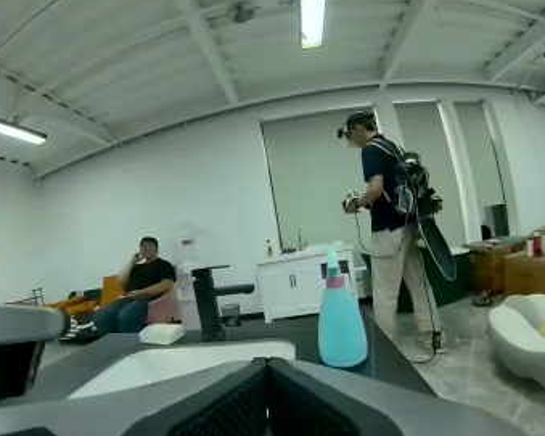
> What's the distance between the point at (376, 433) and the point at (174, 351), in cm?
59.9 cm
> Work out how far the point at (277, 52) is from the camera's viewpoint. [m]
2.431 m
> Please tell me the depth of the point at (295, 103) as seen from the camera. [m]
3.146 m
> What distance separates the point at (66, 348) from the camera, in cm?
235.9 cm
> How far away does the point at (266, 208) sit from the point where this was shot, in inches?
121.0 in
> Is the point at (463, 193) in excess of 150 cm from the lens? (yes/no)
yes
